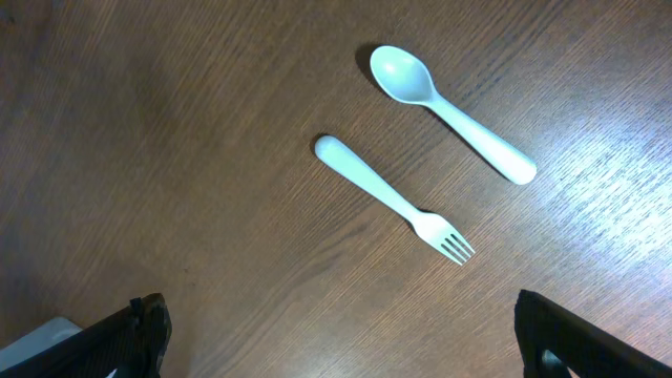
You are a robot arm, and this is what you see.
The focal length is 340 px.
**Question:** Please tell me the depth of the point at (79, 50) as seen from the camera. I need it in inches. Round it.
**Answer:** 11 inches

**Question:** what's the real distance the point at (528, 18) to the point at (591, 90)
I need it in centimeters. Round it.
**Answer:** 7 centimeters

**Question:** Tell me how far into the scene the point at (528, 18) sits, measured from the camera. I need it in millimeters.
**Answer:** 249 millimeters

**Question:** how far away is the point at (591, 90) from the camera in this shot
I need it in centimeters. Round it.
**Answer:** 26 centimeters

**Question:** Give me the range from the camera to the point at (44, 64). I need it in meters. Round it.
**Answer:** 0.30 meters

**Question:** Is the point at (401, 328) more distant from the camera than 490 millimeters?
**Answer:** No

